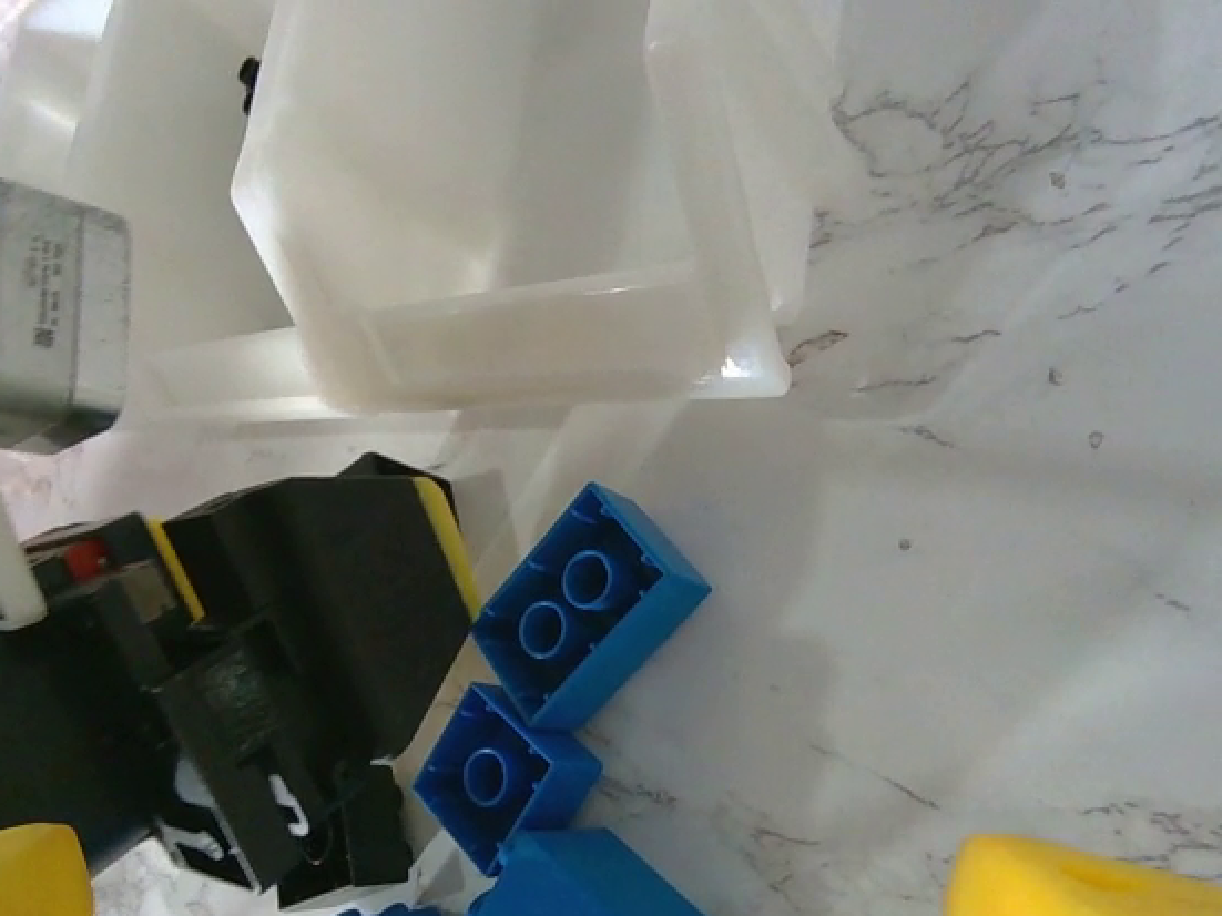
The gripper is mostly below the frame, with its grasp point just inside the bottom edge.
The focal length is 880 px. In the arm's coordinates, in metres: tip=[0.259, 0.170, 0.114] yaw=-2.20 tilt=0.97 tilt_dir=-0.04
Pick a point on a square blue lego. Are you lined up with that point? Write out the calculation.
Square blue lego: pixel (604, 588)
Spot straight below the gripper: (850, 860)
Gap right in the picture ≈ -0.039 m
Gap up in the picture ≈ 0.056 m
Picture right, in the arm's axes = (cos(yaw), sin(yaw)) = (cos(-2.20), sin(-2.20)) = (-0.589, -0.808)
Picture up, in the arm's axes = (-sin(yaw), cos(yaw)) = (0.808, -0.589)
Move = gap right × picture right + gap up × picture up = -0.039 × (-0.589, -0.808) + 0.056 × (0.808, -0.589) = (0.068, -0.001) m
Goal = tip + move = (0.259, 0.170) + (0.068, -0.001) = (0.327, 0.169) m
Length of the move = √(0.068² + (-0.001)²) = 0.068 m
Lined up (within 0.02 m)? 0.068 ≥ 0.02, so no
